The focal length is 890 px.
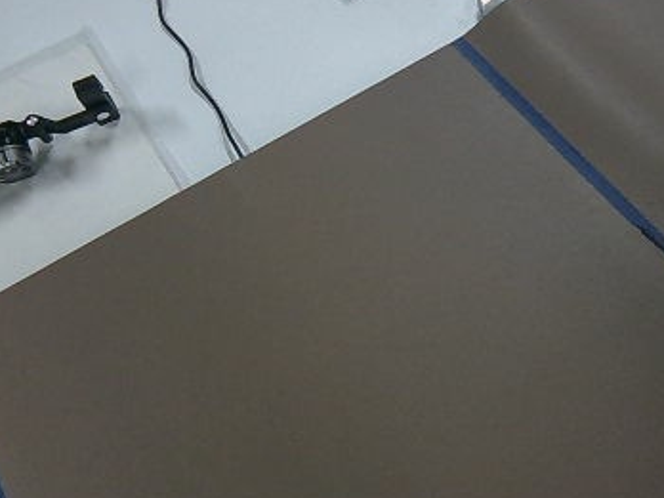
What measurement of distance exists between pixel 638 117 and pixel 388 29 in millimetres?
290

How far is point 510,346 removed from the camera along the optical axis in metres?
0.509

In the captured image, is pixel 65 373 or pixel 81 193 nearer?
pixel 65 373

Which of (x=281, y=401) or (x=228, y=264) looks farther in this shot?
(x=228, y=264)

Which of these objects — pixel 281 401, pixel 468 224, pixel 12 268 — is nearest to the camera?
pixel 281 401

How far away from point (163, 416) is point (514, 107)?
0.996 feet

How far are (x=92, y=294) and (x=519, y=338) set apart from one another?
26.8cm

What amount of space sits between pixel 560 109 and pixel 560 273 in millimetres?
128

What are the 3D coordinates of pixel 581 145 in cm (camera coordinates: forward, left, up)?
(57.3, -16.4, 6.8)

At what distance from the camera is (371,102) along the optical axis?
0.621 m

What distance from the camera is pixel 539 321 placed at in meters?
0.514

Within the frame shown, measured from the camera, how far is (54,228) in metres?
0.736

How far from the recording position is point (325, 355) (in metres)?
0.526

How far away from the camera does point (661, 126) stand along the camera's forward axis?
571mm

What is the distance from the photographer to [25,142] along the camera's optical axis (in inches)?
29.22

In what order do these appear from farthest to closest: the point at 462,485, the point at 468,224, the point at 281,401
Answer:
the point at 468,224 > the point at 281,401 > the point at 462,485

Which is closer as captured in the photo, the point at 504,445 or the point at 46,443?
the point at 504,445

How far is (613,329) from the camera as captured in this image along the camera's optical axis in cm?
50.4

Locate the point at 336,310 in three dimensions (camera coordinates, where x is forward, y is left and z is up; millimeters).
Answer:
(540, -3, -37)

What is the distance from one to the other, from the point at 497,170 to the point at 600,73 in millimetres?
109

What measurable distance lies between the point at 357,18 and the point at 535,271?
1.224 feet

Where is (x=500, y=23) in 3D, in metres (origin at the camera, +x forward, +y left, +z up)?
(0.640, -0.123, 0.164)

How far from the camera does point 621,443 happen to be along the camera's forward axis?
0.469 metres
